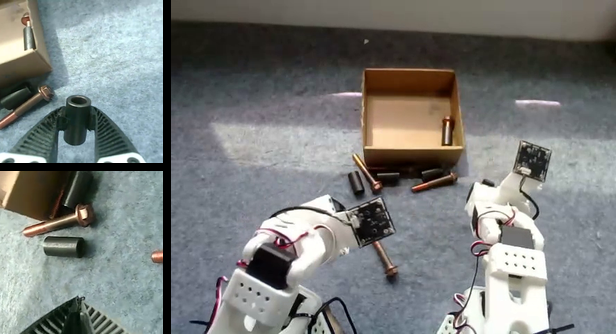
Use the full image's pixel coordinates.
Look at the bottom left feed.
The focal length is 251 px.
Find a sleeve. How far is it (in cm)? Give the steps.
Position in the image: (63, 247)
Edges: (42, 245), (84, 247)
Size in pixels = √((84 - 42)² + (247 - 245)²) = 42 px
Actual size ≈ 3.8 cm
Distance = focal length · actual size / size in pixels = 251 · 3.8 / 42 = 22.7 cm
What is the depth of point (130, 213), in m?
0.207
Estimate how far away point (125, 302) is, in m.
0.204
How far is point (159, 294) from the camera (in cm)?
19.3
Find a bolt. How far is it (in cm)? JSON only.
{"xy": [60, 223], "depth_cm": 22.4}
